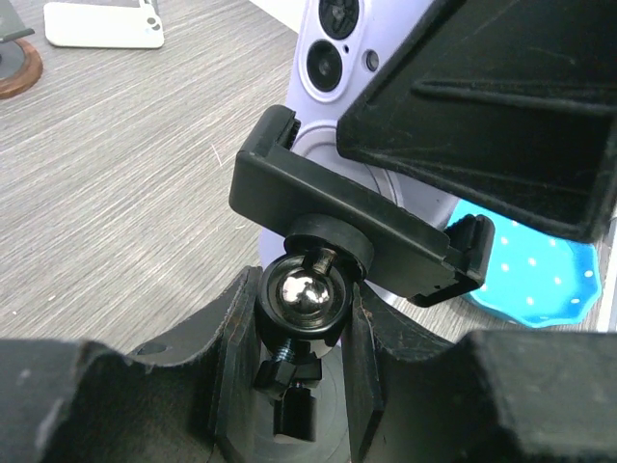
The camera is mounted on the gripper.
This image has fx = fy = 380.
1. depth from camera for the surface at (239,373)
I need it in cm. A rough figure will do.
9 cm.
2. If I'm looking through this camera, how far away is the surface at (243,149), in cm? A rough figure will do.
10 cm.
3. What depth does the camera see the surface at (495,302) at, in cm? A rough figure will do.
34 cm.
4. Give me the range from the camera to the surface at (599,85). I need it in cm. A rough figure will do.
7 cm.
